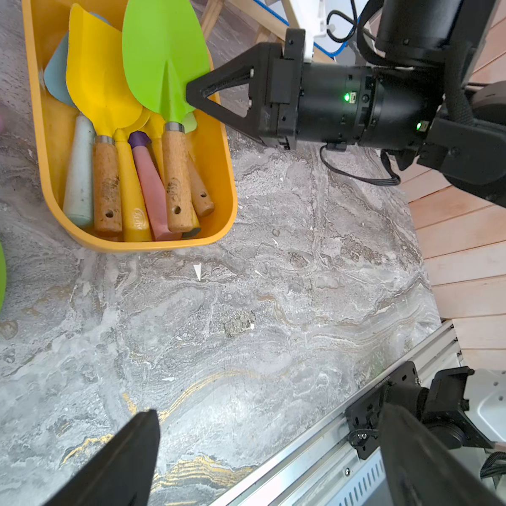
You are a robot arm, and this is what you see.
up/down in my cam frame to face the green shovel at <163, 56>

Up

Does the green shovel at <163, 56> lie left or right of the jaws?

Left

By how much should the gripper move forward to bring its tips level with the green shovel at <163, 56>? In inches, please. Roughly is fine. Say it as you would aloud.

Nine inches

